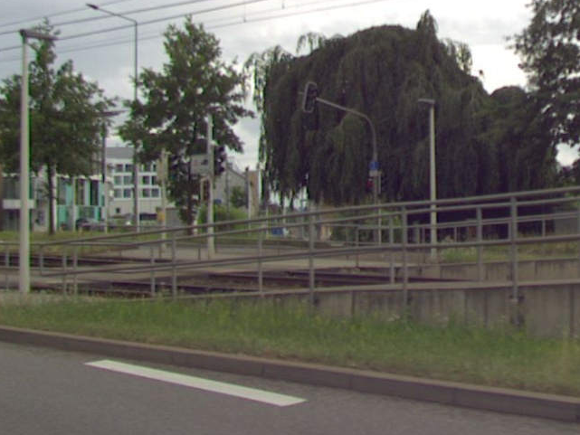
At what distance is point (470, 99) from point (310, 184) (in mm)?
8330

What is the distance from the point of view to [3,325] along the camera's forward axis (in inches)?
449

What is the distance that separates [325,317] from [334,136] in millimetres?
26538

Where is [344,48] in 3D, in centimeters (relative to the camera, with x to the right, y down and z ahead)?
(257, -757, 4147)

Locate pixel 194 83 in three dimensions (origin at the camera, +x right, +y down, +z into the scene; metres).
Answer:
(-4.33, -6.19, 43.46)

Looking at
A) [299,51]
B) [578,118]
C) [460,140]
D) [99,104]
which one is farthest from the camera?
[99,104]

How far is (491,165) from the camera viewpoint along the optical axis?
116ft

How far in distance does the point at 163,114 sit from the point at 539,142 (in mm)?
19368

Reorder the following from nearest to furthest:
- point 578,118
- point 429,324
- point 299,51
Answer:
point 429,324 → point 578,118 → point 299,51

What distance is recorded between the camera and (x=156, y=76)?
44774 millimetres

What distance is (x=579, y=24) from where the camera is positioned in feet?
98.8

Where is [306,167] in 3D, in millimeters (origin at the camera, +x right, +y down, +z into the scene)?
(826, -2220, 41094)

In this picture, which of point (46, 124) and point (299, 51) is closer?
point (299, 51)

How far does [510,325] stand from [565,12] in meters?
26.6

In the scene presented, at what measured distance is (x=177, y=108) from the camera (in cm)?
4314

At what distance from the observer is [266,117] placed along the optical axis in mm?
41637

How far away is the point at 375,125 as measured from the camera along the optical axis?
39.2 m

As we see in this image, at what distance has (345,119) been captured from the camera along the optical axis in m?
37.0

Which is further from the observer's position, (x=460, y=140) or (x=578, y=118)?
(x=460, y=140)

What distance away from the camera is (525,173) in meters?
35.7

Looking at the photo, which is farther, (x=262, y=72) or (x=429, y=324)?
(x=262, y=72)

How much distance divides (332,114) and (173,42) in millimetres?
9214

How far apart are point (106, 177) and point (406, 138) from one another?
32413mm
